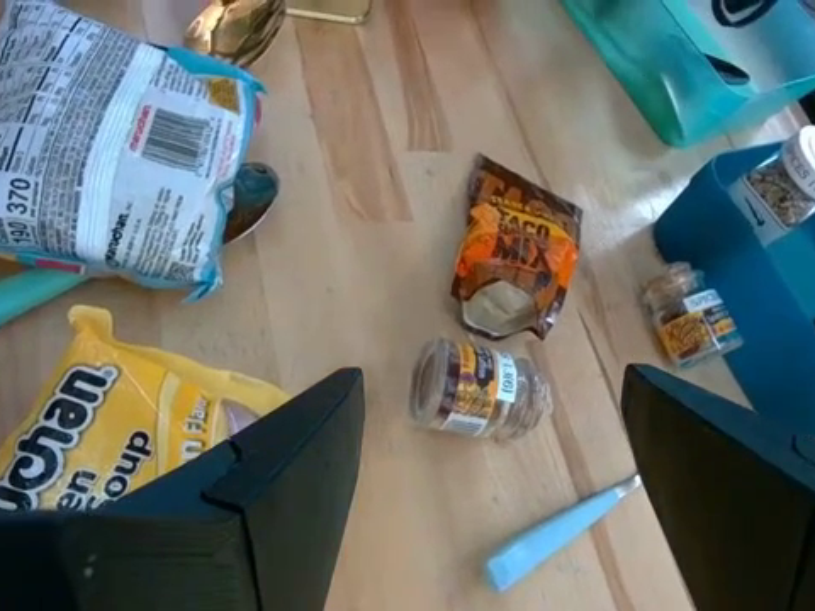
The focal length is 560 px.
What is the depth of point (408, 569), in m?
0.236
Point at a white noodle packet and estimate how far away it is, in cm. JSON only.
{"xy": [92, 145], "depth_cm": 20.2}
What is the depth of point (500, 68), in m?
0.399
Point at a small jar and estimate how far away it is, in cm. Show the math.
Location: (479, 389)
Endpoints: (473, 436), (489, 349)
Apparent span = √((489 - 473)² + (436 - 349)²) = 88 px
Real span ≈ 3.9 cm
Depth = focal length · real span / apparent span = 560 · 3.9 / 88 = 24.8 cm
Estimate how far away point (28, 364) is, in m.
0.215
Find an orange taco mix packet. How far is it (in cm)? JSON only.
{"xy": [506, 246], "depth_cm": 30.5}
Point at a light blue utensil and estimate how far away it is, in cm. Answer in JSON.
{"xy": [567, 530], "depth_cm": 26.1}
